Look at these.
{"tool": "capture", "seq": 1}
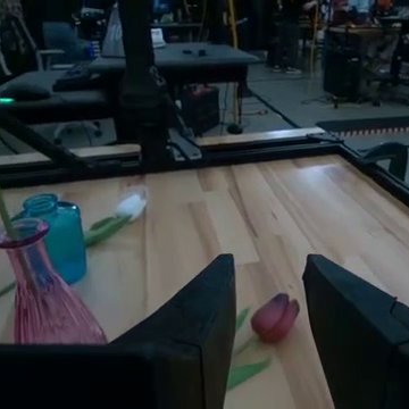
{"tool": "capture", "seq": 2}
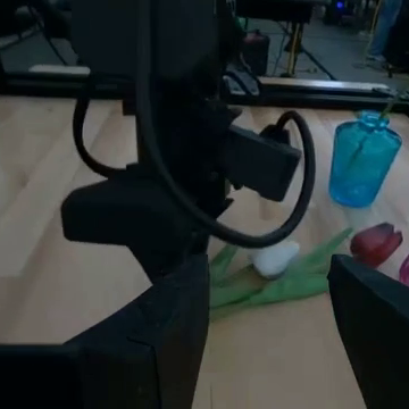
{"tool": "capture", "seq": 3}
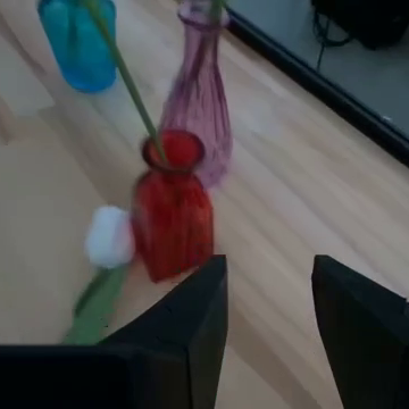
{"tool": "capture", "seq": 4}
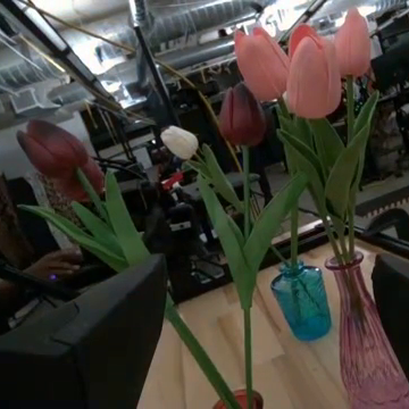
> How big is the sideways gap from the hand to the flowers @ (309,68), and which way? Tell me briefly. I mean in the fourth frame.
Should be 3.6 cm to the right.
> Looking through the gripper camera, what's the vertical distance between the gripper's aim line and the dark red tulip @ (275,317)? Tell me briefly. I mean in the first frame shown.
Moving 15.2 cm down aligns it.
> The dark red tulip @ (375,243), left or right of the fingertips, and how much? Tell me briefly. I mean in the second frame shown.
Something like 10.8 cm to the right.
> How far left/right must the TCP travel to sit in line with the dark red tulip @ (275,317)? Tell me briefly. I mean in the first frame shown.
That's 2.2 cm to the right.
